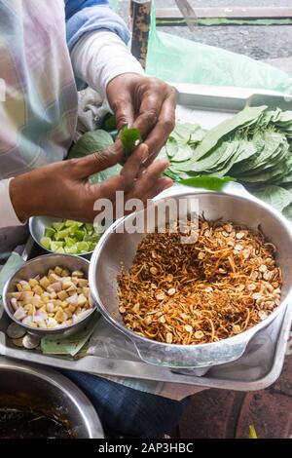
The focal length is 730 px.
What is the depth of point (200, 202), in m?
0.933
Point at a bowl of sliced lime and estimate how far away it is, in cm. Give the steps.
Pixel: (64, 236)
Edge pixels: (29, 229), (97, 242)
Size in pixels = sqrt((97 - 29)^2 + (242 - 229)^2) = 69 px
Actual size ≈ 9.2 cm
Depth = focal length * actual size / size in pixels = 730 * 9.2 / 69 = 97.3 cm
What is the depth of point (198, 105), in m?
1.173
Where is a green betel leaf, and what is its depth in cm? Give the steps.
Pixel: (228, 129)
Edge pixels: (195, 154), (266, 106)
Size in pixels = sqrt((266 - 195)^2 + (154 - 106)^2) = 86 px
Actual size ≈ 12.4 cm
Depth = focal length * actual size / size in pixels = 730 * 12.4 / 86 = 105.3 cm
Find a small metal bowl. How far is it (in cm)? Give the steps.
Pixel: (41, 230)
Edge pixels: (29, 220), (89, 258)
Size in pixels = sqrt((89 - 29)^2 + (258 - 220)^2) = 71 px
Actual size ≈ 9.3 cm
Depth = focal length * actual size / size in pixels = 730 * 9.3 / 71 = 95.6 cm
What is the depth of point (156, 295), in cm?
86.9
